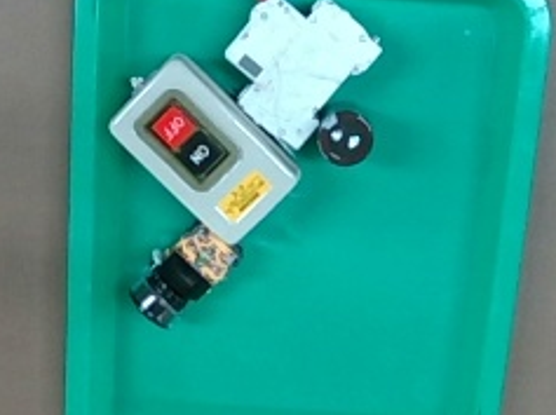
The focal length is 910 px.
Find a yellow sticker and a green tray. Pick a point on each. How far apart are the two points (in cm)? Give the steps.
Yellow sticker: pixel (249, 191), depth ~ 50.0 cm
Green tray: pixel (334, 376), depth ~ 57.6 cm
Offset across the image ~ 12.7 cm
Depth offset = 57.6 - 50.0 = 7.6 cm
Total distance = sqrt(offset across the image**2 + depth offset**2) = sqrt(12.7**2 + 7.6**2) = 14.8 cm
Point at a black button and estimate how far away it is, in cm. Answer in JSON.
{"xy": [202, 153], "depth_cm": 49.3}
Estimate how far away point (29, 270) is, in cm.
56.9
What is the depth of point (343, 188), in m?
0.548
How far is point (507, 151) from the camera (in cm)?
51.5
